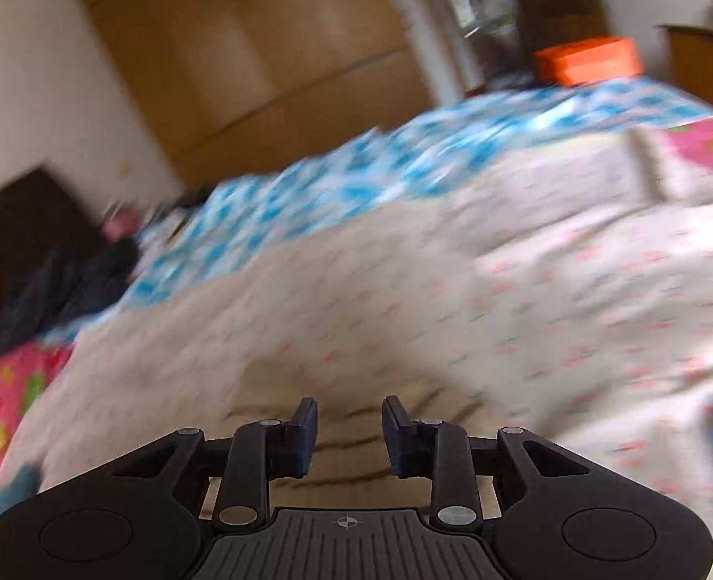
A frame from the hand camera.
**When you look at this picture and think about how far things are from the camera, which would you say is nearer, the spot at pixel (463, 492) or the spot at pixel (149, 27)?**
spot at pixel (463, 492)

**Does the spot at pixel (564, 201) lie beyond 0.17 m of the camera? Yes or no?**
Yes.

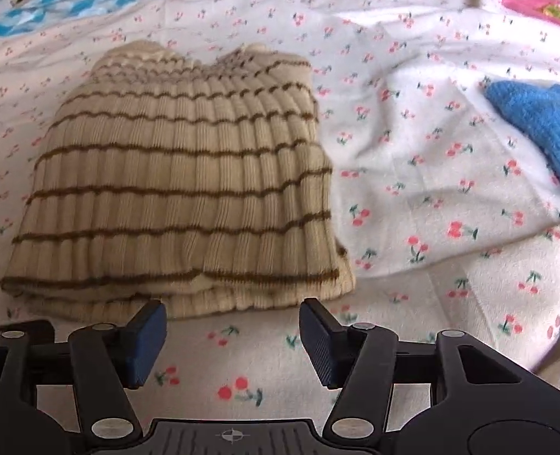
**When you look at this picture and think about how far things are from the camera, which would you say is nearer, the spot at pixel (295, 49) or the spot at pixel (133, 178)?**
spot at pixel (133, 178)

**Does the spot at pixel (95, 320) lie beyond 0.1 m of the camera? Yes or no?**
Yes.

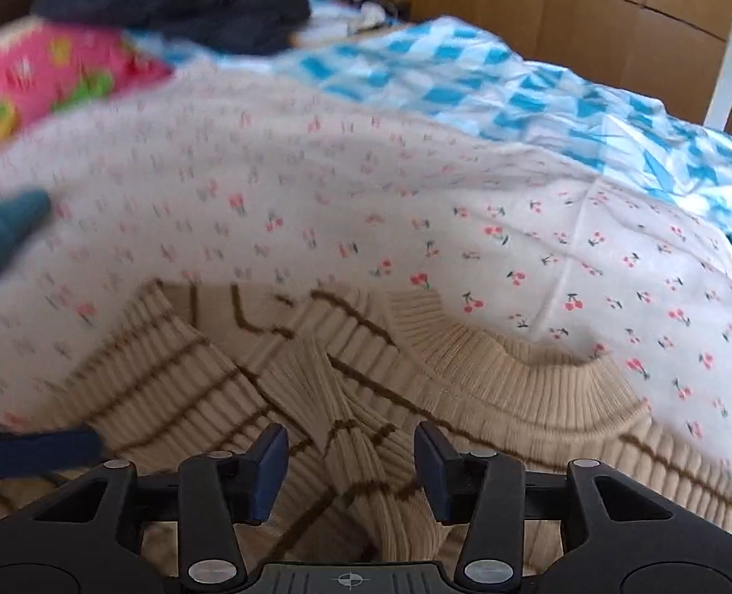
**When you look at this picture and think about how far things are from the camera, which would you say is nearer, the spot at pixel (105, 203) or the spot at pixel (630, 507)?**
spot at pixel (630, 507)

**Does the spot at pixel (729, 125) lie beyond 4.4 m of the camera? Yes or no?**
No.

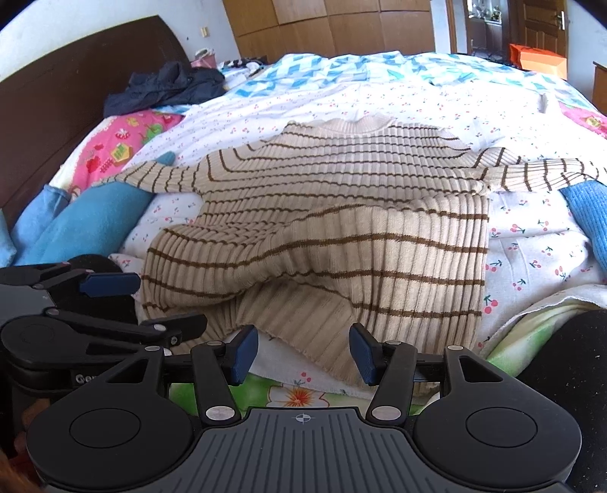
**When you look at this picture and think about how far things are from the camera, which would you say is nearer, the spot at pixel (217, 29) or the spot at pixel (302, 207)?**
spot at pixel (302, 207)

**Does the spot at pixel (441, 287) lie beyond 0.3 m of the camera? Yes or no?**
No.

